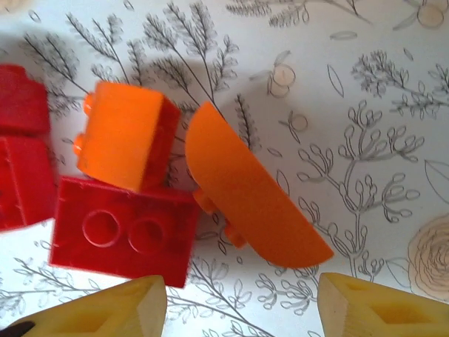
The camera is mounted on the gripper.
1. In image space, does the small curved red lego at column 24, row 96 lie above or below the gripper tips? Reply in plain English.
The small curved red lego at column 24, row 96 appears above the gripper tips in the picture.
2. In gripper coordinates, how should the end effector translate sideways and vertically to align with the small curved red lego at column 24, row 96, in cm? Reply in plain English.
To line the gripper up with the small curved red lego at column 24, row 96 in its own frame, it should move 7.9 cm left and 5.5 cm up.
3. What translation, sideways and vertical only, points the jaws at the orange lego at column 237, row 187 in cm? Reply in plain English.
To center the orange lego at column 237, row 187 on the tool axis, the gripper moves 0.1 cm left and 3.1 cm up.
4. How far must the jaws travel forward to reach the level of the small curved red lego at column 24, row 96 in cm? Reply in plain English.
The forward offset of the small curved red lego at column 24, row 96 from the gripper's fingertips along the gripper's pointing direction is 3.7 cm.
